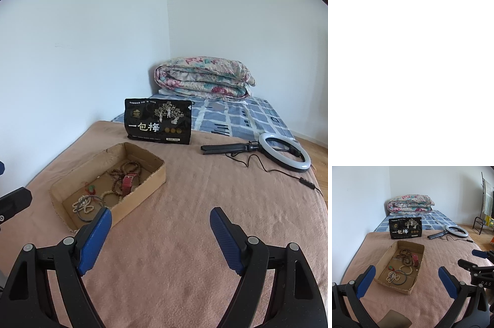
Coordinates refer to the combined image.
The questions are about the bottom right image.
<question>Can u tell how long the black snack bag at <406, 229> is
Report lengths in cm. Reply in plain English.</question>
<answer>In real life, the black snack bag at <406, 229> is about 23.5 cm long.</answer>
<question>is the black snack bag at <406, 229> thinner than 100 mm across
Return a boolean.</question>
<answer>False</answer>
